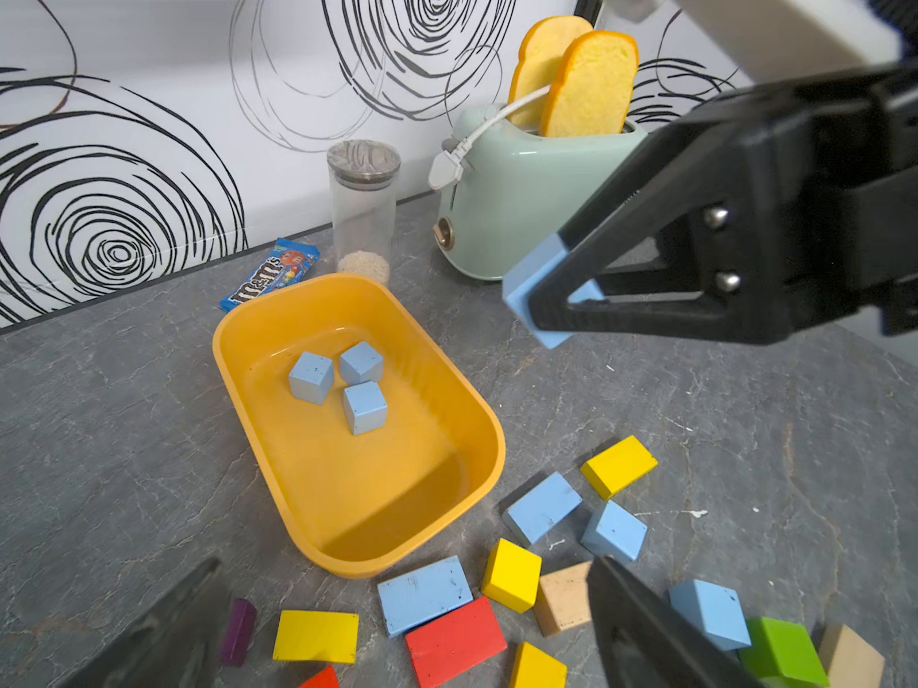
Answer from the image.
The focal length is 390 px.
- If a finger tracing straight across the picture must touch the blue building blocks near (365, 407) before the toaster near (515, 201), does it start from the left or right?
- Left.
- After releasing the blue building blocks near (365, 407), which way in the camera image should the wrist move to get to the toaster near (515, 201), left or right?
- Right.
